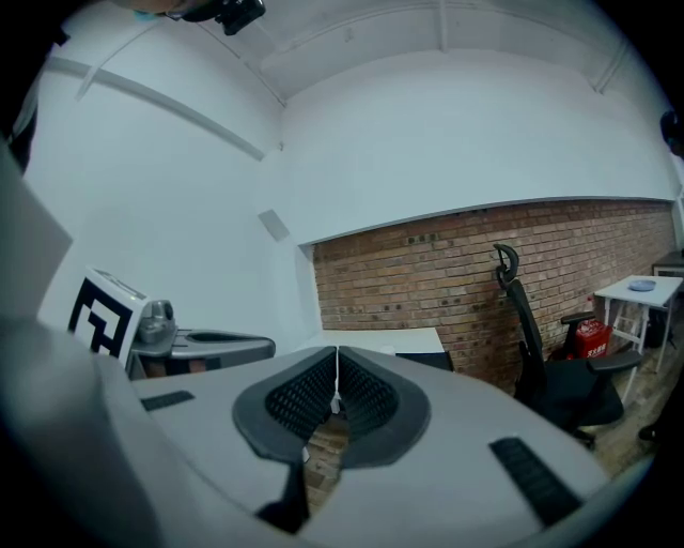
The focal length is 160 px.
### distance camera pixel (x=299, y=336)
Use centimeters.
104 centimeters

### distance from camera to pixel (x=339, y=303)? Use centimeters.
116 centimeters

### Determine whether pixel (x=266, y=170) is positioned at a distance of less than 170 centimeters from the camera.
yes

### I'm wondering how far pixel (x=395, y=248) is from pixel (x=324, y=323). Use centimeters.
76 centimeters

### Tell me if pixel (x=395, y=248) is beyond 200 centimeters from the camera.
no

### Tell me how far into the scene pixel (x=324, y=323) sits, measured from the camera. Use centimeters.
120 centimeters

